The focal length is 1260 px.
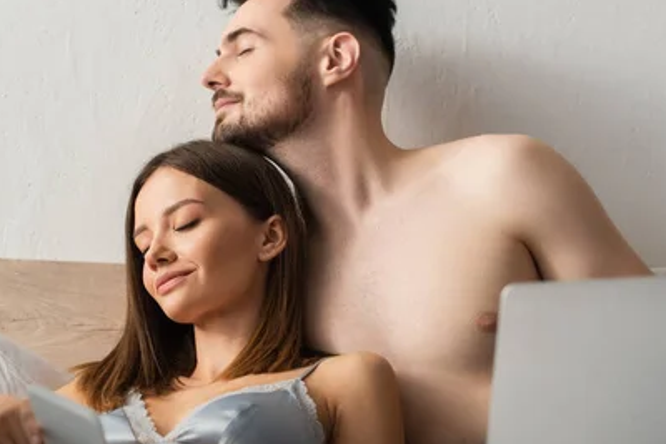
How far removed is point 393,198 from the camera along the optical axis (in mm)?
1691

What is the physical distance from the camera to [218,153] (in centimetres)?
168

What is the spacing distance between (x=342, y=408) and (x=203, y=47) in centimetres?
73

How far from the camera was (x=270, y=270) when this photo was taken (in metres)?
1.66

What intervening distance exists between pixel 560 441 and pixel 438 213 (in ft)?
2.46

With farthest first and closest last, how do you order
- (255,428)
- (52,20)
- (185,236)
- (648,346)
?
(52,20) → (185,236) → (255,428) → (648,346)

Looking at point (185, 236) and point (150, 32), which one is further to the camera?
point (150, 32)

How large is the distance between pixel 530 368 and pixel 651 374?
9 cm

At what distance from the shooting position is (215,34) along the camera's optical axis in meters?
1.95

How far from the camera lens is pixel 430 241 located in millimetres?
1619

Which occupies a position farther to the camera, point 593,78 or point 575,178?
point 593,78

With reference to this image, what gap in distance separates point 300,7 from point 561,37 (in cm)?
47

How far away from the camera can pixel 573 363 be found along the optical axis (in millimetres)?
903

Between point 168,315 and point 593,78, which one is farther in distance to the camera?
point 593,78

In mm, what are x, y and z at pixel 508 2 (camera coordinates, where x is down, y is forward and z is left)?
(-350, 2033, -279)

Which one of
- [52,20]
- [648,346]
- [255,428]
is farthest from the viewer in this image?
[52,20]

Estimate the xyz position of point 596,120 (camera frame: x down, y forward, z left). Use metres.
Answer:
(-0.16, 2.02, -0.42)

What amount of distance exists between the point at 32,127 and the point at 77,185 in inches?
4.4

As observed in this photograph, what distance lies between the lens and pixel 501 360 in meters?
0.90

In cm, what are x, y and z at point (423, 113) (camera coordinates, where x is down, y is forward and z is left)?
(-17, 198, -14)

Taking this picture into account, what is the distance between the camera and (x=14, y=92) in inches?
74.6

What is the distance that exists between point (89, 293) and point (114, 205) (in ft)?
0.48

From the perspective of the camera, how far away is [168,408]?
1.52 m
